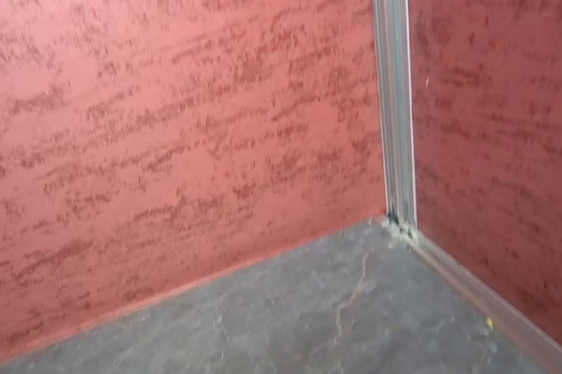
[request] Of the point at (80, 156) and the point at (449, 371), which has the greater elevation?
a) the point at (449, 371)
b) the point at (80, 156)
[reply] b) the point at (80, 156)
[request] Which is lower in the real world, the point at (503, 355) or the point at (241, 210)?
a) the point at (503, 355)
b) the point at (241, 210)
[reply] a) the point at (503, 355)
